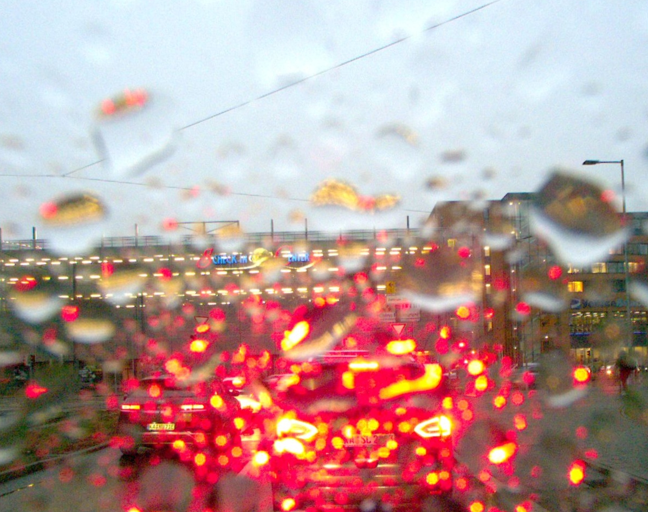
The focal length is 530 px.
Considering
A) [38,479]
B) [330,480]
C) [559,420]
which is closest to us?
[330,480]

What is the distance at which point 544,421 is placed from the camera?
12.4 meters

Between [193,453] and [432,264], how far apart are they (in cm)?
1961

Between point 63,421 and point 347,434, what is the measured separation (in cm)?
1601

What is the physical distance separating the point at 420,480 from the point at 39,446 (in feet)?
30.8

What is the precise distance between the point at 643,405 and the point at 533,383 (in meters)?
21.8

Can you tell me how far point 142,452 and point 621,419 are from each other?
10.9 m

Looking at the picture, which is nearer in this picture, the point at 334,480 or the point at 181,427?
the point at 334,480

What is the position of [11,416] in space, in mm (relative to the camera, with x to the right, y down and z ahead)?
(-12498, 6322, 20789)

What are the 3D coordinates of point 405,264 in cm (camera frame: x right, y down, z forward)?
(423, 50, 2758)

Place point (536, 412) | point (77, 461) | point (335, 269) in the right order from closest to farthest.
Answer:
point (77, 461), point (536, 412), point (335, 269)

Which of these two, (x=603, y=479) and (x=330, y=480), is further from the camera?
(x=603, y=479)

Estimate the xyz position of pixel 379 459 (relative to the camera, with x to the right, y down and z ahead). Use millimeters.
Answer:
(504, 1796, 4477)

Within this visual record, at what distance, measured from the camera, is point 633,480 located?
6.34m

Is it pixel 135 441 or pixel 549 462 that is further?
pixel 135 441

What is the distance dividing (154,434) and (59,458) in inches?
64.5

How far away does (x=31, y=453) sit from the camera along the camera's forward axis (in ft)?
32.0

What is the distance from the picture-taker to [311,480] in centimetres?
454

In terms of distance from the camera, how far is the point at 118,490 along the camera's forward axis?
9.17m

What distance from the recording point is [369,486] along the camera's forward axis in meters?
4.40

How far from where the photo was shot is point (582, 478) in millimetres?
6966

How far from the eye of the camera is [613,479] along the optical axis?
6.78m

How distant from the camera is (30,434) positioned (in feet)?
42.6
